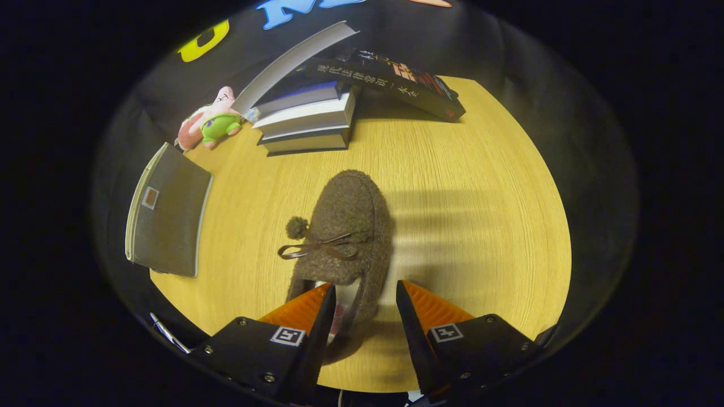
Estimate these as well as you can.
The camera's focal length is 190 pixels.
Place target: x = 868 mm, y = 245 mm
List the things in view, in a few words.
Shoe, books, small toys, grey pouch-like item, table, gripper fingers
Which one is more distant from the lens: the dark book @ (x=396, y=82) or the brown fuzzy shoe @ (x=347, y=226)?
the dark book
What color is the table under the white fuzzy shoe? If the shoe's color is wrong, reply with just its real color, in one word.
Brown
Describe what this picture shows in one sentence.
A gripper with two orange-and-black fingers reaches toward a fuzzy brown shoe on a wooden table, with books, a pouch-like item and small toys around it.
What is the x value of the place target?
868 mm
